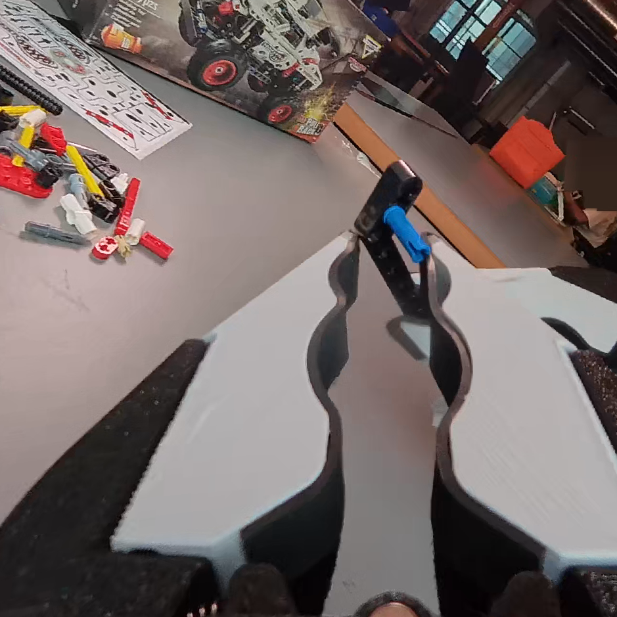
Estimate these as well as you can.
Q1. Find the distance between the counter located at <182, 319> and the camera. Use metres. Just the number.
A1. 0.269

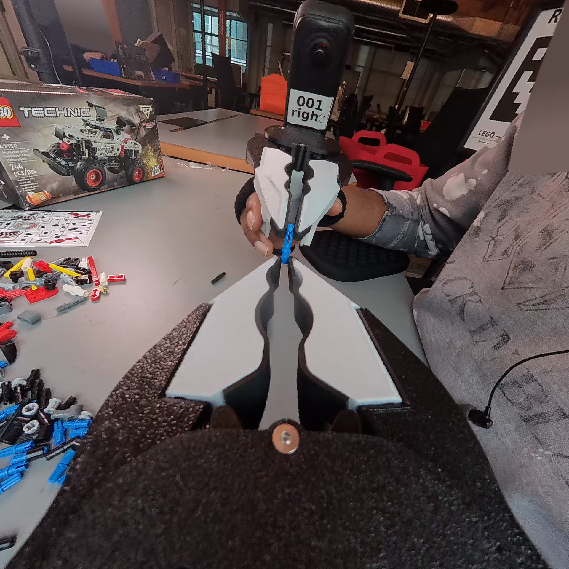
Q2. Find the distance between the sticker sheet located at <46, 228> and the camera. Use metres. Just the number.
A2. 0.325

